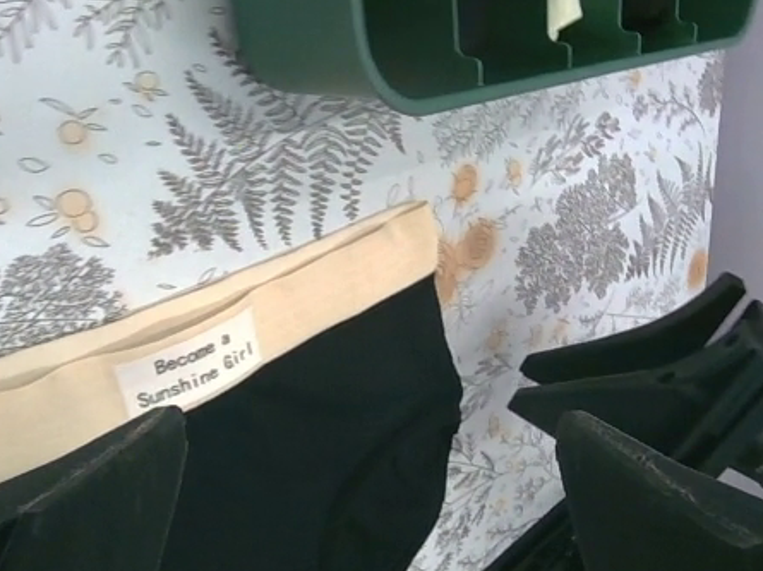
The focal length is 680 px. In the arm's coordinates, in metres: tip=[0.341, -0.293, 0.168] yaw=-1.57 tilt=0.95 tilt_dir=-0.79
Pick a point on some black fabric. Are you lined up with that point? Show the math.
Black fabric: at (314, 482)
Where the gripper would land, going straight down: (96, 313)
Gap right in the picture ≈ 0.098 m
Gap up in the picture ≈ -0.102 m
Picture right, in the arm's axes = (cos(yaw), sin(yaw)) = (cos(-1.57), sin(-1.57)) = (0.001, -1.000)
Picture up, in the arm's axes = (-sin(yaw), cos(yaw)) = (1.000, 0.001)
Move = gap right × picture right + gap up × picture up = 0.098 × (0.001, -1.000) + (-0.102) × (1.000, 0.001) = (-0.102, -0.098) m
New position = tip + move = (0.341, -0.293) + (-0.102, -0.098) = (0.239, -0.391) m
Length of the move = √((-0.102)² + (-0.098)²) = 0.141 m
Lined up (within 0.02 m)? 0.141 ≥ 0.02, so no
